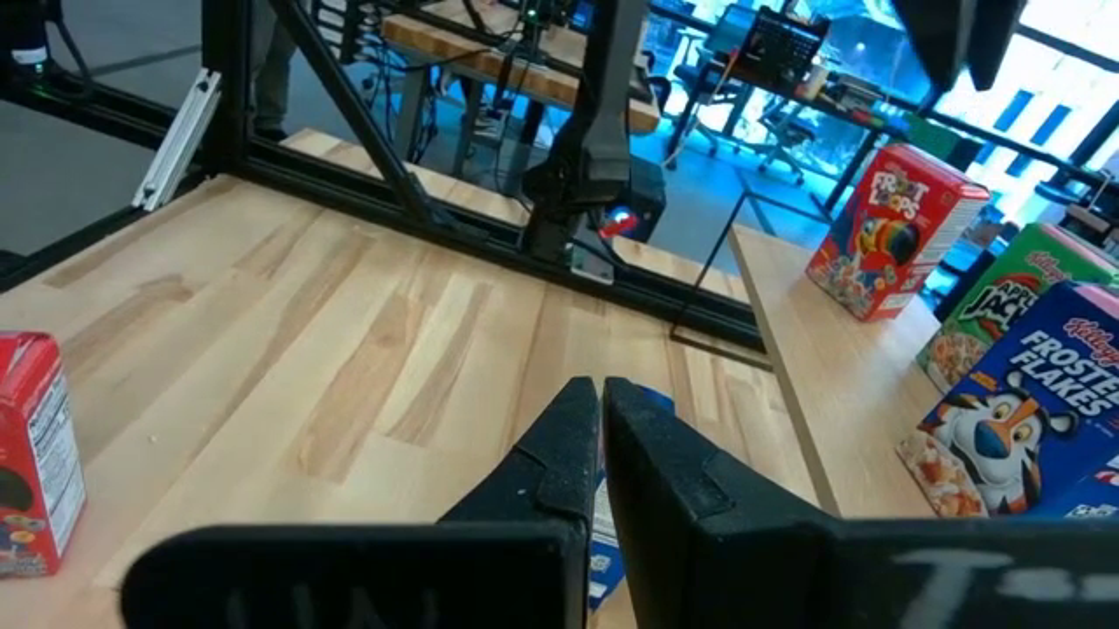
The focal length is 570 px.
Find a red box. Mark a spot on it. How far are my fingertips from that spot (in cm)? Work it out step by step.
Where the fingertips would meet: at (611, 405), depth ≈ 10.9 cm
Red box: at (915, 203), depth ≈ 41.3 cm
Forward = object depth − fingertip depth = 41.3 − 10.9 = 30.4 cm
Right of the fingertips ≈ 25.3 cm
Down from the fingertips ≈ -9.6 cm
Straight-line distance = √(forward² + right² + down²) = √(30.4² + 25.3² + (-9.6)²) = 40.7 cm
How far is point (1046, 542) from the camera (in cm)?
3.6
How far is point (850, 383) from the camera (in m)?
0.369
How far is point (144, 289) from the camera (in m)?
0.440
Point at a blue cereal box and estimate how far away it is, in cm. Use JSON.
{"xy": [1007, 453], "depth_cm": 25.9}
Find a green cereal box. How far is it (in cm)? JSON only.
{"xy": [1046, 255], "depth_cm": 35.1}
